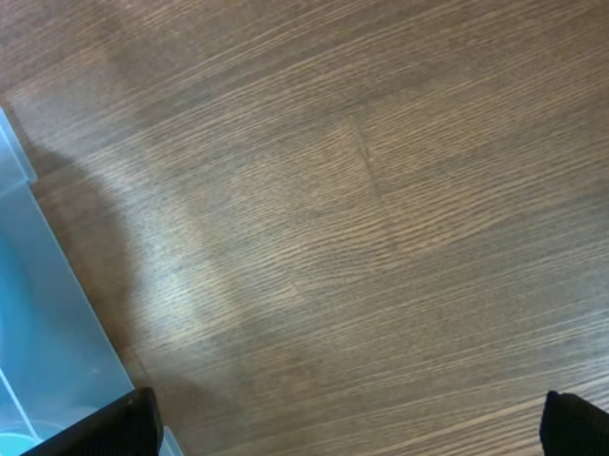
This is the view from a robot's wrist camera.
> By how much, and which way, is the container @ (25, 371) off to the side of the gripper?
left: 7.7 inches
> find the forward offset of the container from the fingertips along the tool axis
roughly 5.1 inches
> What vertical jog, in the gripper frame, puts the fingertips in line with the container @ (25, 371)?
down: 4.0 inches
